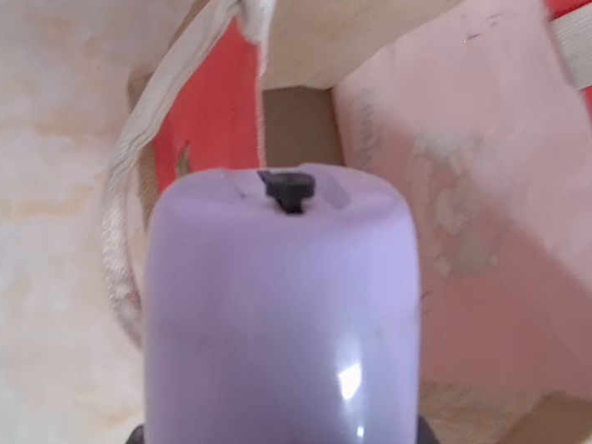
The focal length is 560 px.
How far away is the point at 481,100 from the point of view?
366 mm

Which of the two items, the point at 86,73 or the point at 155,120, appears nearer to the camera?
the point at 155,120

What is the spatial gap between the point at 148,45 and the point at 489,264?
28.1 centimetres

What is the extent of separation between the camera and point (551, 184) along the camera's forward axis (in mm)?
336

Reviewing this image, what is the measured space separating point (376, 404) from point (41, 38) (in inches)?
14.66

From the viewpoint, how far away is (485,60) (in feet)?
1.164

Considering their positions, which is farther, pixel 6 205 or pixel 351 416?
pixel 6 205

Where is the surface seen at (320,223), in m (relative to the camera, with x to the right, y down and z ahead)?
(0.003, 0.000, 0.074)

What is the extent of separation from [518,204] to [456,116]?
0.231ft

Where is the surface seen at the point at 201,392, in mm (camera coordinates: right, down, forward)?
(-12, 20, 73)

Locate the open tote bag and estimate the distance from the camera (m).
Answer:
[501, 150], 0.361 m

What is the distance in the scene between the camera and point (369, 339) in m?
0.074

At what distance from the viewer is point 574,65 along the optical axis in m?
0.311

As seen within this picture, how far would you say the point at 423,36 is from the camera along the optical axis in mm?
379

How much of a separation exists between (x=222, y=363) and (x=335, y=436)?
0.016 m

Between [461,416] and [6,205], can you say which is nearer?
[461,416]

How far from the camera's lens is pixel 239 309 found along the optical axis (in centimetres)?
7.0

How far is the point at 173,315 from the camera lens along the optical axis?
0.074 meters
